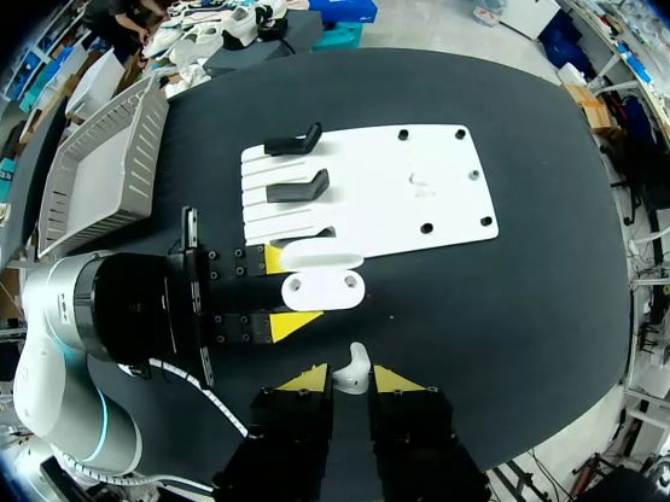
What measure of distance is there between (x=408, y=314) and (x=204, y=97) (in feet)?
1.464

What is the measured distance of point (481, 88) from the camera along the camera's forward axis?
1.000 feet

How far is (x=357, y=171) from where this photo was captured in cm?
28.2

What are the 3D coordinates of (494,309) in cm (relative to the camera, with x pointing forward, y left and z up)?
(26.3, -19.6, -7.0)

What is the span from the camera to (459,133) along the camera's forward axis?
274 millimetres

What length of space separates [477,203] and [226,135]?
1.122 ft

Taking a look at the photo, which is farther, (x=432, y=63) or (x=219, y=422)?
(x=432, y=63)

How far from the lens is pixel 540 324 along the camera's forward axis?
0.257m

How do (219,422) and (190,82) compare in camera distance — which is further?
(190,82)

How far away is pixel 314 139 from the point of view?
0.851 feet

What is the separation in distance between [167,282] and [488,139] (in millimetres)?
407

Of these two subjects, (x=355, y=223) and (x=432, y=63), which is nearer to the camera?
(x=355, y=223)

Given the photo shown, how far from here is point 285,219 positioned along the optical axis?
0.278 meters

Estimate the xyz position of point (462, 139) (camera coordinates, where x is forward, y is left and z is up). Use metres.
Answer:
(0.283, -0.165, 0.151)

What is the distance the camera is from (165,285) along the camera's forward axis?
0.501 feet

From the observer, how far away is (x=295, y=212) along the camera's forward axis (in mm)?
279

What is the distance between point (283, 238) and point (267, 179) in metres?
0.084
